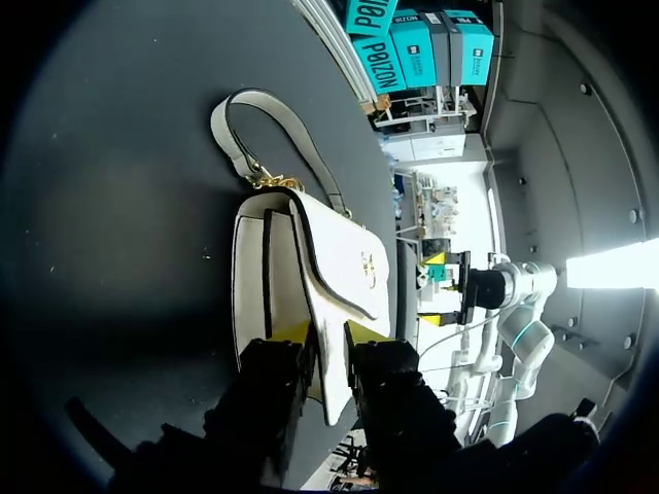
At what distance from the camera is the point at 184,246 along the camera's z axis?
0.09m

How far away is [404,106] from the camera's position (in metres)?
3.33

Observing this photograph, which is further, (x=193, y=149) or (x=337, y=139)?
(x=337, y=139)

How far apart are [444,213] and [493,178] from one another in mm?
1687

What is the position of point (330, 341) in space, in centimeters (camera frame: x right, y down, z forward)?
(0.1, 5.0, 10.5)

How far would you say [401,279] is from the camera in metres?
1.10

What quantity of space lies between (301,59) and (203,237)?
10.09 inches

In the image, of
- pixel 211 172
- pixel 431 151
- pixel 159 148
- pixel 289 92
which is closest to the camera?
pixel 159 148

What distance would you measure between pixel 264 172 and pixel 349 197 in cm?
19.9

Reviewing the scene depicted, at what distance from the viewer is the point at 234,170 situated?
126 mm

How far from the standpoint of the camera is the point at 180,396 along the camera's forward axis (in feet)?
0.24

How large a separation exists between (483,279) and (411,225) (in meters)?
4.96

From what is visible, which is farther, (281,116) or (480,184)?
(480,184)

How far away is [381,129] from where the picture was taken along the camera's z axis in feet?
12.86

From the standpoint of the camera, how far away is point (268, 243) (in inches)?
4.68

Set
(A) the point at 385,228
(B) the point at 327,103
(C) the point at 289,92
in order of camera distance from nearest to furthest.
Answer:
(C) the point at 289,92, (B) the point at 327,103, (A) the point at 385,228

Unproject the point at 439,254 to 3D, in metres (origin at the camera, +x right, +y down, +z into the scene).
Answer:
(0.185, 0.016, 0.334)

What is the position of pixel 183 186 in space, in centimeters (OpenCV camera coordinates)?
(-7.6, -3.0, 9.3)

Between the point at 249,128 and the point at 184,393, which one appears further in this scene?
the point at 249,128

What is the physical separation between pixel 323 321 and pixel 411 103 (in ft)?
14.63

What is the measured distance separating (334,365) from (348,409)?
0.882 ft

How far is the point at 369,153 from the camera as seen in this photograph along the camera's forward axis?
1.539 ft

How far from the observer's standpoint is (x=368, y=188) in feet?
1.41
